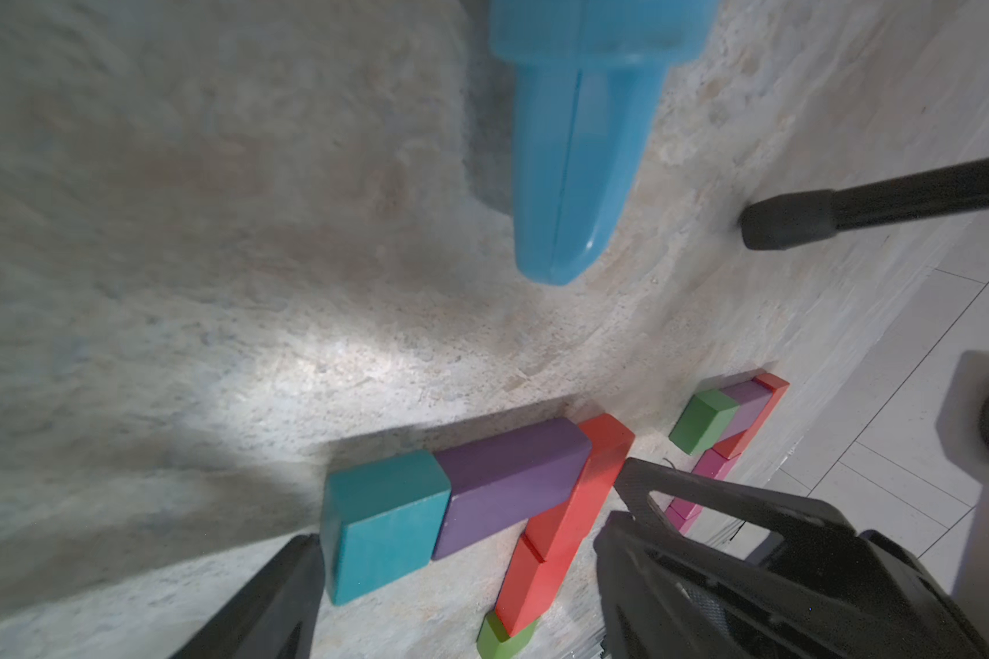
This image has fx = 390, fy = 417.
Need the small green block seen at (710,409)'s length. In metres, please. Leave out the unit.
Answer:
0.037
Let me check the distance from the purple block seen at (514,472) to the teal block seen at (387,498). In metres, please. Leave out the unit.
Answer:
0.039
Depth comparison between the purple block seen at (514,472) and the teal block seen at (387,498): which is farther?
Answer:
purple block
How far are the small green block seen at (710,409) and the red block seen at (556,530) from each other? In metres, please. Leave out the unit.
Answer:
0.112
